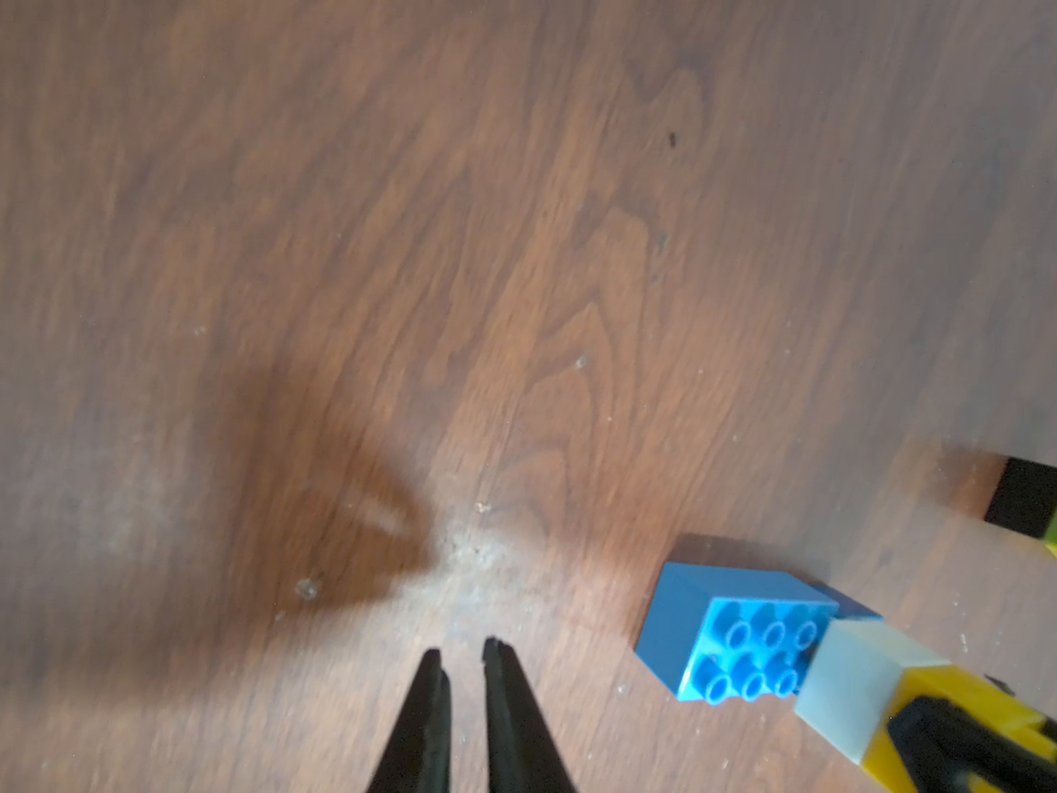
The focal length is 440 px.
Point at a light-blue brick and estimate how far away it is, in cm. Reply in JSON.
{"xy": [734, 626], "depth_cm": 12.8}
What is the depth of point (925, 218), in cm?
14.7
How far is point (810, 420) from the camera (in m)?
0.149
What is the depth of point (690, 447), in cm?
13.2
